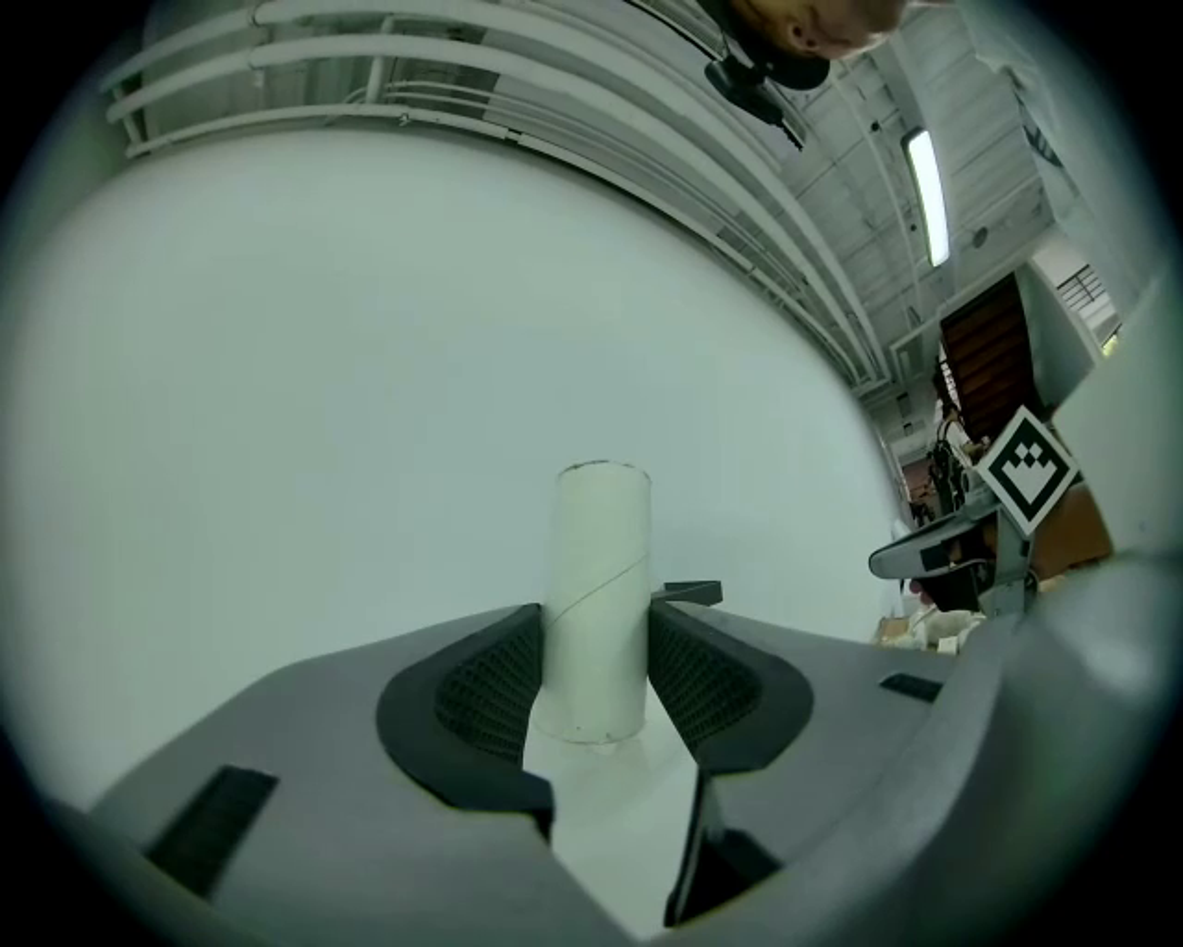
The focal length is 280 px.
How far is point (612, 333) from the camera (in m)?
0.495
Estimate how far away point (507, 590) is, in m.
0.260
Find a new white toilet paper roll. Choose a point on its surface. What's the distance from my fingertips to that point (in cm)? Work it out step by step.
Where the fingertips would meet: pixel (612, 598), depth ≈ 11.0 cm
New white toilet paper roll: pixel (597, 592), depth ≈ 10.5 cm
Ahead = object depth - fingertip depth = 10.5 - 11.0 = -0.5 cm
Right of the fingertips ≈ -0.6 cm
Down from the fingertips ≈ -0.5 cm
Total distance = √(ahead² + right² + down²) = √((-0.5)² + (-0.6)² + (-0.5)²) = 0.9 cm
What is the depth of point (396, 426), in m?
0.262
